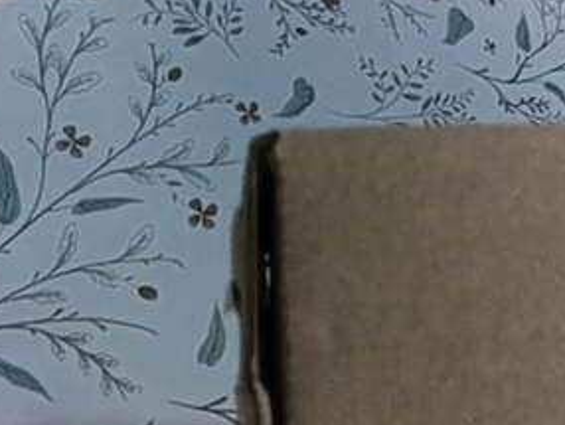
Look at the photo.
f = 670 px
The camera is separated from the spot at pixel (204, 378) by 27.1cm.
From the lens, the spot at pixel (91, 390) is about 25.0cm away.
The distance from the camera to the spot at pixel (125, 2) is 29.3cm.
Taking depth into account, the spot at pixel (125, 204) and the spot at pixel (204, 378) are 7.8cm apart.
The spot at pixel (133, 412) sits 25.5cm from the camera.
